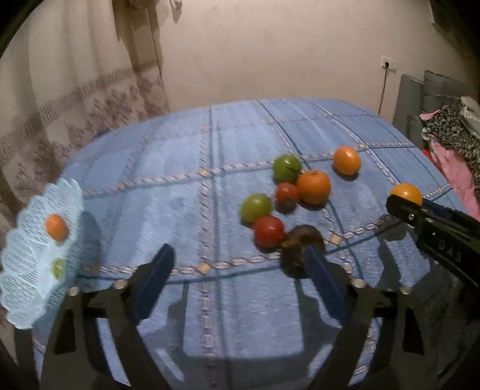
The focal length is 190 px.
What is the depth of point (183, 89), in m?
0.901
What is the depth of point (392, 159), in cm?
21.8
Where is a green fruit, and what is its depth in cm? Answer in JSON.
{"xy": [257, 206], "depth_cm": 16.7}
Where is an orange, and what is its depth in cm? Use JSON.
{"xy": [314, 186], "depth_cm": 17.2}
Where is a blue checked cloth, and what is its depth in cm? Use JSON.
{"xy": [229, 322], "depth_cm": 11.6}
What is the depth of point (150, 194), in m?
0.216
